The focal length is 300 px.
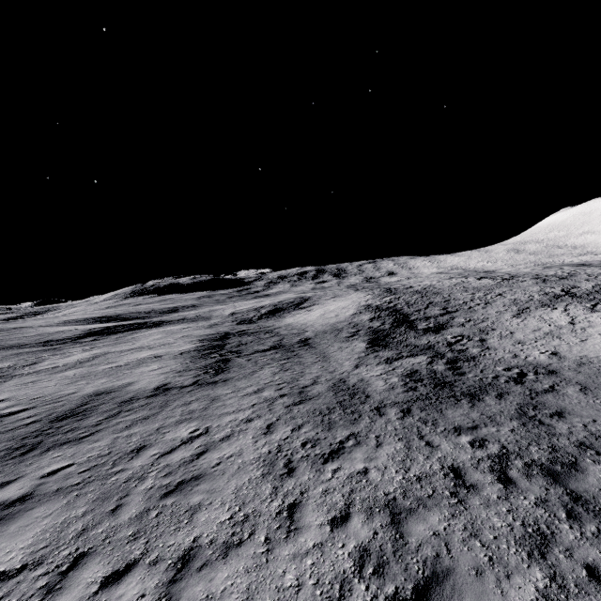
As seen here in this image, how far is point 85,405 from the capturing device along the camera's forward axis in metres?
14.0

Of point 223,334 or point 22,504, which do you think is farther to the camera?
point 223,334

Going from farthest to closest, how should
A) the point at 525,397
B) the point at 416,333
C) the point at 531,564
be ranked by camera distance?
the point at 416,333 → the point at 525,397 → the point at 531,564

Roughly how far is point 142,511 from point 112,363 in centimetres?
1753

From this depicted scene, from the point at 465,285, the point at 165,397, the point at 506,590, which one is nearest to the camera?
the point at 506,590

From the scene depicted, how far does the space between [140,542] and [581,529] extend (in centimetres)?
844

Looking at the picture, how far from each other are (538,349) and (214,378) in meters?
19.5

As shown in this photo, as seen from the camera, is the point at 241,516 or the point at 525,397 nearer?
the point at 241,516

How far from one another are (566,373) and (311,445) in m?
13.5

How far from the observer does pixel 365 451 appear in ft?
28.2

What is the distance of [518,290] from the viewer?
3819cm

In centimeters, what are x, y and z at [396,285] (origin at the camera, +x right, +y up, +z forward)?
(2006, 323, 6262)

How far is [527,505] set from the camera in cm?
622

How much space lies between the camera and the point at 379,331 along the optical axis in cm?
2645

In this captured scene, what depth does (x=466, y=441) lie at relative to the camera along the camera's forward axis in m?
8.73

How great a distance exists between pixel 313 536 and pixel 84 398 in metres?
14.3

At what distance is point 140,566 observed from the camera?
5.43 meters

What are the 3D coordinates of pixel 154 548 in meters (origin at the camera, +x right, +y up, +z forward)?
(-2.82, -4.79, 5.79)

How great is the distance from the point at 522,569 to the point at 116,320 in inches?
2854

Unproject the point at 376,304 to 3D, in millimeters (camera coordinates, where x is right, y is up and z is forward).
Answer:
(9842, -550, 39125)

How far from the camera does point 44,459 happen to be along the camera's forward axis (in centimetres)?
947

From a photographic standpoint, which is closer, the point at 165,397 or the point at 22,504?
the point at 22,504

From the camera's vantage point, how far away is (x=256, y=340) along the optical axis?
86.2 ft
